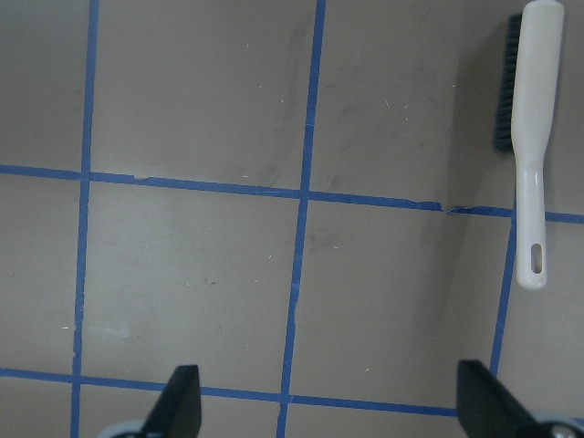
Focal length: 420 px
(1) How far from the camera would you say the surface at (217, 369) is?
[a] 265 millimeters
[b] 142 millimeters
[c] 493 millimeters
[d] 919 millimeters
Solution: [c] 493 millimeters
(2) The surface at (155, 421) further away than the surface at (290, 199)?
[a] No
[b] Yes
Solution: [a] No
(3) Could you estimate how far the surface at (322, 422) is from the camera?
[a] 782 millimeters
[b] 500 millimeters
Solution: [b] 500 millimeters
(4) What depth would a depth sensor at the camera report for the surface at (141, 119)?
[a] 764 millimeters
[b] 463 millimeters
Solution: [b] 463 millimeters
